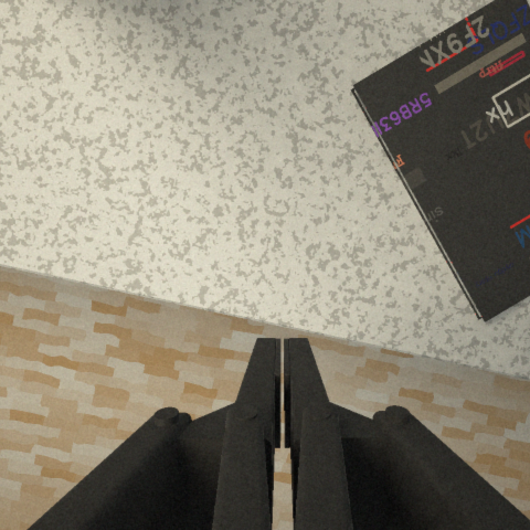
From the wrist cam's viewpoint, getting the tool on the book means going up.
From the hand's current position, the book is to the right.
Projected onto the approach axis, the distance from the fingertips to the book comes to 15 cm.
Lining the jaws up with point <213, 256> requires a translation of 5 cm left and 2 cm up.
The distance from the camera to point <213, 256> is 27 cm.
